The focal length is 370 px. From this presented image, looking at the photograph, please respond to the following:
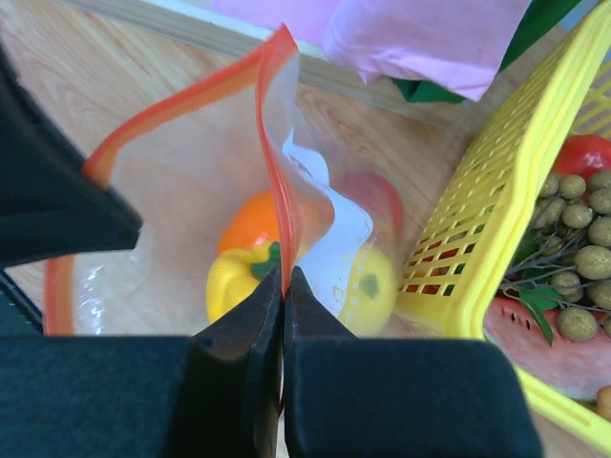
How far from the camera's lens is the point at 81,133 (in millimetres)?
409

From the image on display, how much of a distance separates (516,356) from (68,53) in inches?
21.77

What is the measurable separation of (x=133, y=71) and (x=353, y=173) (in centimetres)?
28.2

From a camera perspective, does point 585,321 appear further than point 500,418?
Yes

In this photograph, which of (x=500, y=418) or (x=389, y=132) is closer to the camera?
(x=500, y=418)

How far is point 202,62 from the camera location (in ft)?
1.436

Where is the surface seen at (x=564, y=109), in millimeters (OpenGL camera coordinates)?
(139, 62, -194)

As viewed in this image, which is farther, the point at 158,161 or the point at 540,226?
the point at 158,161

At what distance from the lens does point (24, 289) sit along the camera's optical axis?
1.235 feet

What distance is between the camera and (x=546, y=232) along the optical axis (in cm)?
34.2

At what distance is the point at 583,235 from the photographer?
1.064 ft

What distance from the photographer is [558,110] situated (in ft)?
0.639

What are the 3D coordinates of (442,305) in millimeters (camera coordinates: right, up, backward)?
(86, -49, -227)

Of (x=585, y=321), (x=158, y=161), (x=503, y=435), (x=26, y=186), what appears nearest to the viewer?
(x=503, y=435)

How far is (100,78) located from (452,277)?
1.403 ft

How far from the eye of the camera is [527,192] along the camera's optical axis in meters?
0.184

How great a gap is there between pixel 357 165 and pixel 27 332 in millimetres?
390

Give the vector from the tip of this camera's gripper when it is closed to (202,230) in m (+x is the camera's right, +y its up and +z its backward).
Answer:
(-0.102, 0.015, -0.255)

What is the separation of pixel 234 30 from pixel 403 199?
263 mm

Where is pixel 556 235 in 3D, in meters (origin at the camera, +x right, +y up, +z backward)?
(0.233, -0.008, -0.338)

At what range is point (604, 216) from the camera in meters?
0.317

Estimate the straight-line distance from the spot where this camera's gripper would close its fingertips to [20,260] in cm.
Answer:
10.9

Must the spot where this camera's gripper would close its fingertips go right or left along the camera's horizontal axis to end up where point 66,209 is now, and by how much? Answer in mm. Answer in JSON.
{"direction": "left", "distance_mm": 91}

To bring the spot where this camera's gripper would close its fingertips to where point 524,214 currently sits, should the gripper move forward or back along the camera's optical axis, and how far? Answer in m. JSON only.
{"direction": "forward", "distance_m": 0.032}

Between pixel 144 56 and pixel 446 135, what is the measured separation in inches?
14.66

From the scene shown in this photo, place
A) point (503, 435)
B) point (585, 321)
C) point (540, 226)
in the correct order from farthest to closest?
point (540, 226) → point (585, 321) → point (503, 435)

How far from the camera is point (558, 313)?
12.48 inches
